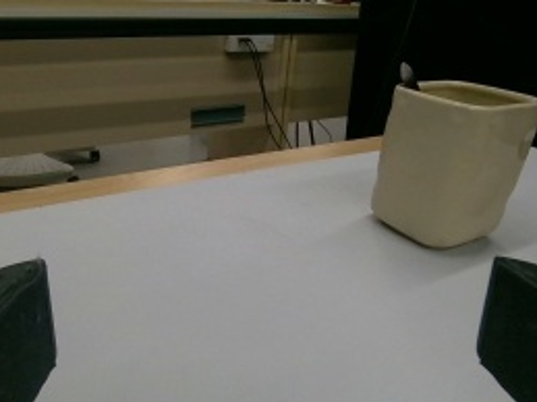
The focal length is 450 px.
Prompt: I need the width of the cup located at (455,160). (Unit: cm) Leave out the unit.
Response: 9.8

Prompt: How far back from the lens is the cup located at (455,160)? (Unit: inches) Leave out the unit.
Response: 11.8

